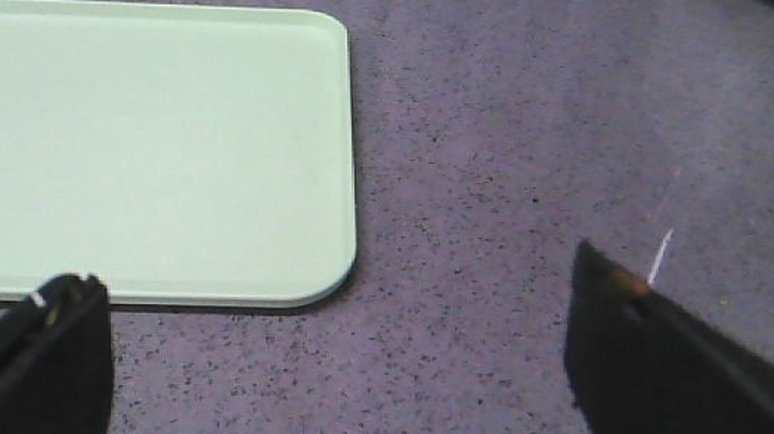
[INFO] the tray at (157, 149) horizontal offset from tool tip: left 97 mm
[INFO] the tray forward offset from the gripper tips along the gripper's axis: 283 mm
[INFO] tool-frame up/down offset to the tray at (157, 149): down 89 mm
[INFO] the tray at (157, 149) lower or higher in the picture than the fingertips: higher
